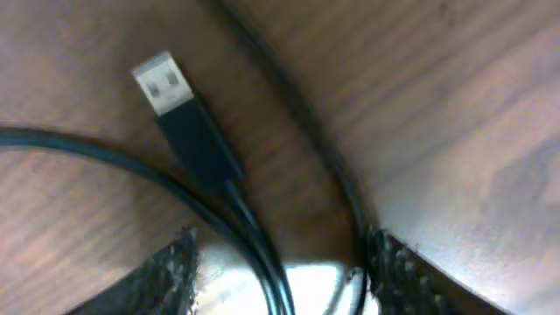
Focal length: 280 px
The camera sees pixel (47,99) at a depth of 8.4 centimetres.
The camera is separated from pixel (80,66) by 8.2 centimetres.
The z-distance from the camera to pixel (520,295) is 9.8 centimetres.
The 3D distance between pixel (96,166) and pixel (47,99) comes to 2.4 centimetres.
